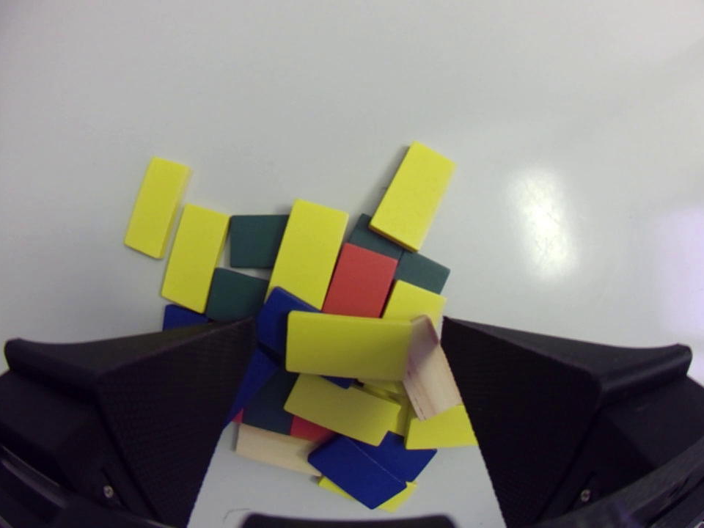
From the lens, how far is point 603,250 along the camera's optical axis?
137 millimetres

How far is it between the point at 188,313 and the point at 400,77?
0.453 ft

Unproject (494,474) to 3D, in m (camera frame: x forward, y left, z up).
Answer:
(0.070, -0.038, -0.057)

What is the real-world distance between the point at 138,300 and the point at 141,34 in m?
0.148

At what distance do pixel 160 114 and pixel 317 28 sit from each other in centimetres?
8.7

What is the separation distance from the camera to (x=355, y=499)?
0.423 feet

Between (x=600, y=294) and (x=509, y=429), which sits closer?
(x=509, y=429)

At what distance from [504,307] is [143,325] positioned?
0.532 feet

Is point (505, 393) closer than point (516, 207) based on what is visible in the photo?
Yes

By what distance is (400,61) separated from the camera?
13.2 cm

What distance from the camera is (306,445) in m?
0.129

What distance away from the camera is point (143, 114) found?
128 millimetres

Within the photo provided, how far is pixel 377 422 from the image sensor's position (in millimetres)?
122

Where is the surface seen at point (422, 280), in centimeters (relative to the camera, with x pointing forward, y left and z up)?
(12.8, -2.7, -0.7)

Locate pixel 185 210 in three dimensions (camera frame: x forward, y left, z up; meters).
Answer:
(0.124, 0.068, 0.021)

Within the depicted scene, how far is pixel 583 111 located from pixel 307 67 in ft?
0.485

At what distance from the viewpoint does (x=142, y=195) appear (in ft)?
0.404

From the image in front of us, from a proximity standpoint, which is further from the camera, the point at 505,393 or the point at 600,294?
the point at 600,294

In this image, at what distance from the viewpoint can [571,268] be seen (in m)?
0.136

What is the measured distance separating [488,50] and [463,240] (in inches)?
3.93

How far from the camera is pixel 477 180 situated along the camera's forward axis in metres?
0.134
